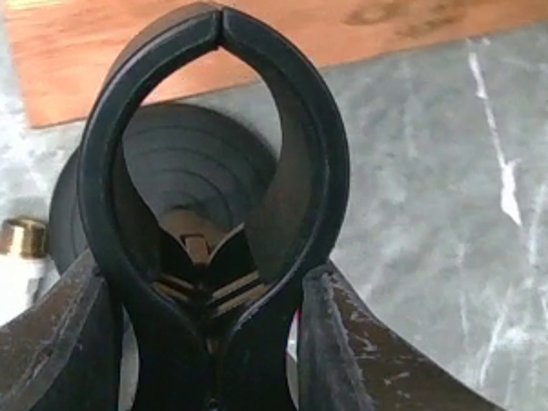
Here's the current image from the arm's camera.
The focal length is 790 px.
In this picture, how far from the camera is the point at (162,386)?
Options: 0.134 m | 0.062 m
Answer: 0.134 m
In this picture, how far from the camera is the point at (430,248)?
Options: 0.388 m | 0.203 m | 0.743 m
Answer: 0.388 m
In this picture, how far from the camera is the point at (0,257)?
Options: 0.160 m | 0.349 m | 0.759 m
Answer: 0.349 m
